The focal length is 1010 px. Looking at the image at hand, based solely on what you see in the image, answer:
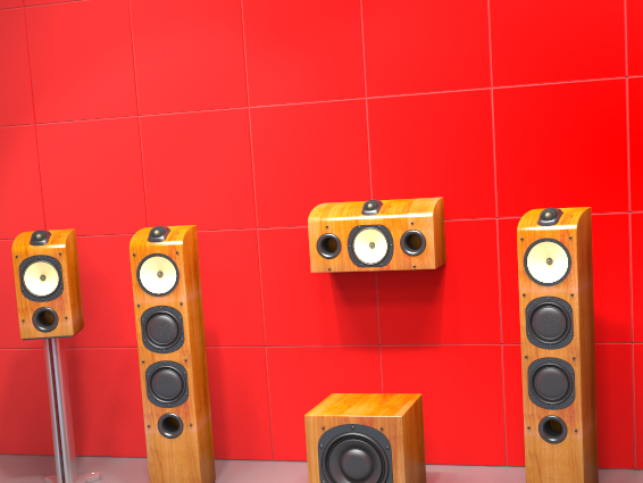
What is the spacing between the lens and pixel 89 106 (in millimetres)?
4410

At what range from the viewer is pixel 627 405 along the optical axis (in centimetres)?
383

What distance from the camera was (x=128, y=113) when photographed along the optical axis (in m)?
4.36

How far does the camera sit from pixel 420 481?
372 cm

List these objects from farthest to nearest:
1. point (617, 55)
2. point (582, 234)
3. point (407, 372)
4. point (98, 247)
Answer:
point (98, 247) → point (407, 372) → point (617, 55) → point (582, 234)

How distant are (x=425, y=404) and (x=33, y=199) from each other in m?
1.96

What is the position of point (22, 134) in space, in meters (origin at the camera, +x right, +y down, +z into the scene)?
(-1.32, -0.47, 4.52)

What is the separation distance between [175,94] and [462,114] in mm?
1217

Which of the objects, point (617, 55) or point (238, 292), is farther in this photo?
point (238, 292)

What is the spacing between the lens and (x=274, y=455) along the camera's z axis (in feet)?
14.1

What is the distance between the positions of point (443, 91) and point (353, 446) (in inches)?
55.8

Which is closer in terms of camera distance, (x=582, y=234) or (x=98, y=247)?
(x=582, y=234)

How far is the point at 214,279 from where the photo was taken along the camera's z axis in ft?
14.1

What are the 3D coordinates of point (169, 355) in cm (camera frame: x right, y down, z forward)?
(-57, 43, 379)

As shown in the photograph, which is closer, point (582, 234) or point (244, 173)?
point (582, 234)

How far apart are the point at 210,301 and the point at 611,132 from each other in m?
1.78

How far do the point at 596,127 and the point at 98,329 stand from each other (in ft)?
7.52

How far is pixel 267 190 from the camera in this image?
4.20 m

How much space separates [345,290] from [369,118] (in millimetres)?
700

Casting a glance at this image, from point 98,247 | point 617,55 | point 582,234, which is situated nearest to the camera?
point 582,234

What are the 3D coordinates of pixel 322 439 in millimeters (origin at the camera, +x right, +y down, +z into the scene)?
(2, 706, 3564)

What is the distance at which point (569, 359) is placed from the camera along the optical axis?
3357mm

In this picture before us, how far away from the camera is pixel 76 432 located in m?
4.57
